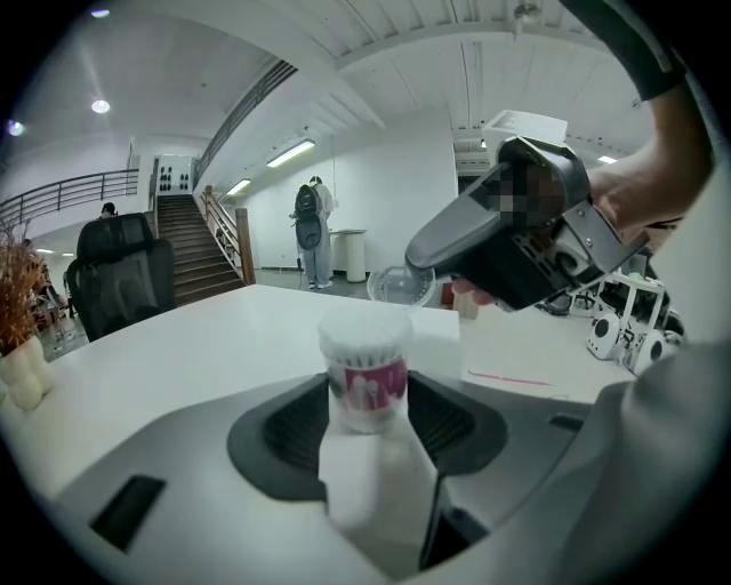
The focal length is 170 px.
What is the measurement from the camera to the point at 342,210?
2.798m

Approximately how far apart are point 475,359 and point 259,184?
546.2 cm

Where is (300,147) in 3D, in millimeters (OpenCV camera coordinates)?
(-1074, -2316, 2186)

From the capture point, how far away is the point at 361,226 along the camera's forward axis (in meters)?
2.722

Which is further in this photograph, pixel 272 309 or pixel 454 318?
pixel 272 309

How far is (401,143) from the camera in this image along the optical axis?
6.694 ft

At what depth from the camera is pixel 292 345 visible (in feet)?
0.700

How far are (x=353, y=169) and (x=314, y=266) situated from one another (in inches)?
69.75

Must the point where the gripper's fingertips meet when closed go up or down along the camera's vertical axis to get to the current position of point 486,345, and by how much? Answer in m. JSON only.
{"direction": "down", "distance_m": 0.434}

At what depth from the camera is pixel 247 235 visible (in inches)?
93.10

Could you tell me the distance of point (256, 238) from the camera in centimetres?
418.5

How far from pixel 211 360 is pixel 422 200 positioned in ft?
8.610

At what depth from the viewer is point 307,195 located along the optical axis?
1.743 metres

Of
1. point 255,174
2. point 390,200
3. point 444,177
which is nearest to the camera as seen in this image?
point 444,177

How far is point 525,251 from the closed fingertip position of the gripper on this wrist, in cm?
15.1

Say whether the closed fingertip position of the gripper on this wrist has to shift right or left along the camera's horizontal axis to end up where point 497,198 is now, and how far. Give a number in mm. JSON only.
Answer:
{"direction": "right", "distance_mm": 82}

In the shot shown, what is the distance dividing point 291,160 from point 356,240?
262.2 centimetres

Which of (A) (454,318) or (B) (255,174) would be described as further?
(B) (255,174)

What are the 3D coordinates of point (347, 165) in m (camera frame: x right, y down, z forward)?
(-0.340, -2.137, 2.503)

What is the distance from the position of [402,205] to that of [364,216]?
63.7cm

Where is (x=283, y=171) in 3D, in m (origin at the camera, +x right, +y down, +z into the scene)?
(-1.863, -2.669, 3.146)

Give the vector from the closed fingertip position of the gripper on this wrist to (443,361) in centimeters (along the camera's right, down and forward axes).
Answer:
(7.5, 2.3, 6.4)

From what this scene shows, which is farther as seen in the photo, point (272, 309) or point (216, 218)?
point (216, 218)

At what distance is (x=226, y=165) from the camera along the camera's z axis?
2.502 meters

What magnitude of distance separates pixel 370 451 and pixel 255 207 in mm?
5425

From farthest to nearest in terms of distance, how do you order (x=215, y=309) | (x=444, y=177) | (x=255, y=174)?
(x=255, y=174) > (x=444, y=177) > (x=215, y=309)

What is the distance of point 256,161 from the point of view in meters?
2.773
